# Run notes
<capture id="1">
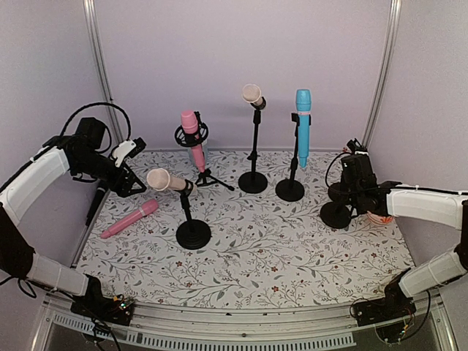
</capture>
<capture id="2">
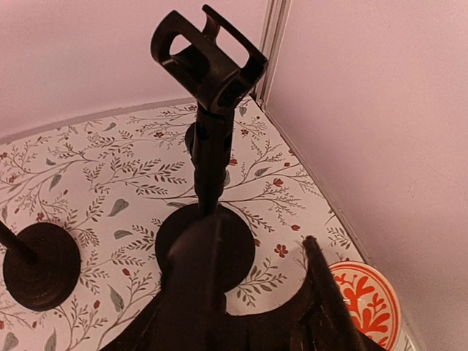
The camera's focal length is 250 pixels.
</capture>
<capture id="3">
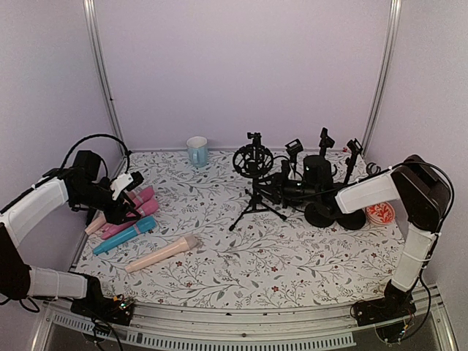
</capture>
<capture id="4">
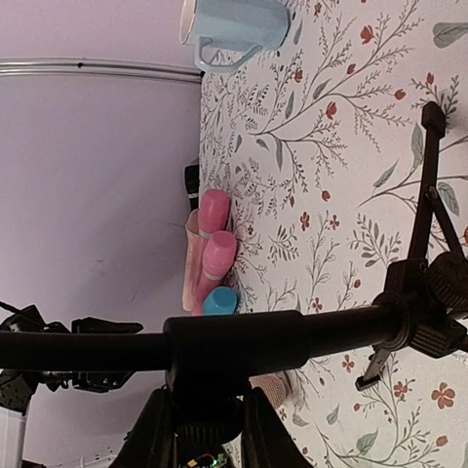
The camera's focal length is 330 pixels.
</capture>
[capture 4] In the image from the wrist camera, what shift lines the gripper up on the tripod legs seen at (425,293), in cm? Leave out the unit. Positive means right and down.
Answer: [8.3, -2.1]
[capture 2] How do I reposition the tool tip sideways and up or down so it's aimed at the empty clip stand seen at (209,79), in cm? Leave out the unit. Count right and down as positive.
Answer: [-1.2, -8.1]
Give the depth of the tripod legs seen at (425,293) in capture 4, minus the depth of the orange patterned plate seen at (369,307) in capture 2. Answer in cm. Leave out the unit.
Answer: -11.2
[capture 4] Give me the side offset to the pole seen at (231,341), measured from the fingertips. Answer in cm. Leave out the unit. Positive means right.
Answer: 0.6
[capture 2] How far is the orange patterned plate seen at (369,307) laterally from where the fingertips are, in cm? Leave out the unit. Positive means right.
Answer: 14.6
